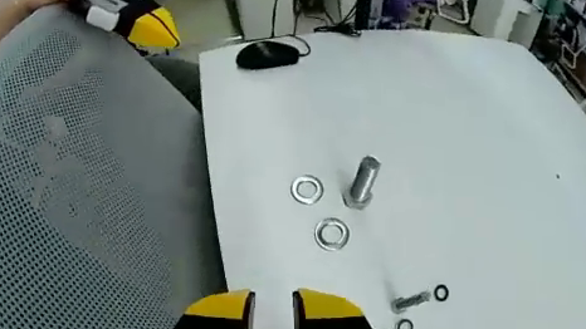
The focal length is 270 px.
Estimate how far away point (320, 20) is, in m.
2.13
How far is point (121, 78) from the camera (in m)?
0.24
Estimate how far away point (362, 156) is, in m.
0.32
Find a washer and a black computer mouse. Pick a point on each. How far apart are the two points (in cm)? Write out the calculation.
Washer: at (304, 182), depth ≈ 30.3 cm
Black computer mouse: at (263, 54), depth ≈ 43.1 cm
Gap in the image plane ≈ 22.5 cm
Depth gap = 43.1 - 30.3 = 12.8 cm
Distance = sqrt(gap in the image plane^2 + depth gap^2) = sqrt(22.5^2 + 12.8^2) = 25.9 cm
